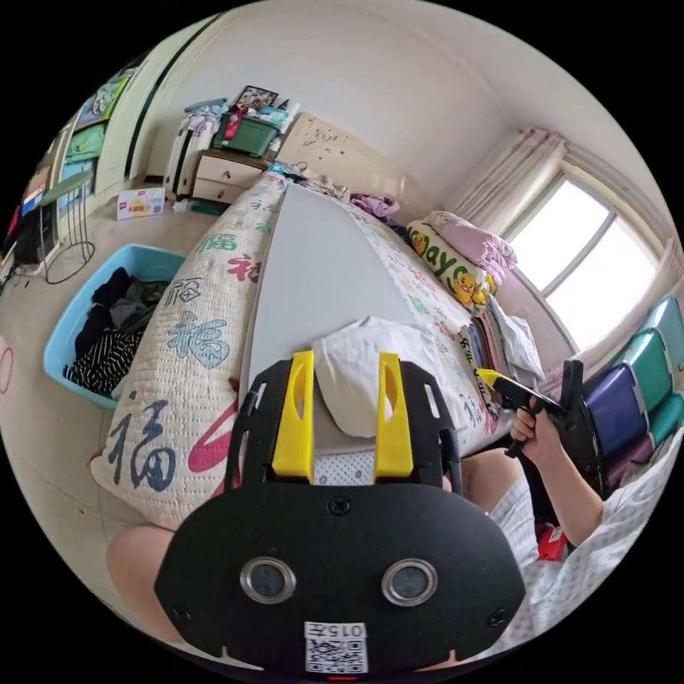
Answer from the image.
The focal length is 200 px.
[request] Is point (x=387, y=330) in front of point (x=311, y=232), as seen from the camera? Write 1 for yes and 0 for no.
[reply] 1
[request] point (x=433, y=357) vs point (x=309, y=195), which is further away
[reply] Point (x=309, y=195)
[request] Using depth, how far is point (x=309, y=195) from point (x=408, y=197)? A rough figure will do.
[reply] Roughly 1.68m
